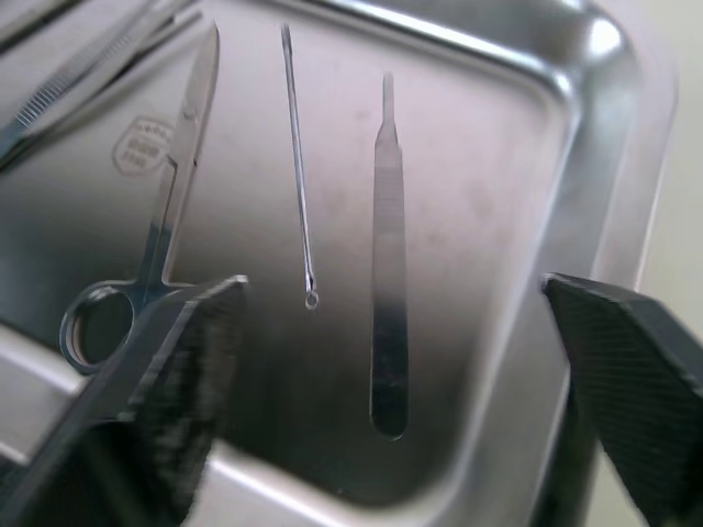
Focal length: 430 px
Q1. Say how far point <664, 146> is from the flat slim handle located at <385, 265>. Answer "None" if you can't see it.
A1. Best guess: 9.1 centimeters.

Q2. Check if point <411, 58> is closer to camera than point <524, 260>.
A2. no

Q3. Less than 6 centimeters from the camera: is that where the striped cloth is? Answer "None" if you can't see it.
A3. None

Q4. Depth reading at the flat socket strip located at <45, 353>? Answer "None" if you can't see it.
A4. None

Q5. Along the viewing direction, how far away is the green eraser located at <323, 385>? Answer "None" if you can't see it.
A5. None

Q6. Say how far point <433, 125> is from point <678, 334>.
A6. The distance is about 10.8 centimeters.

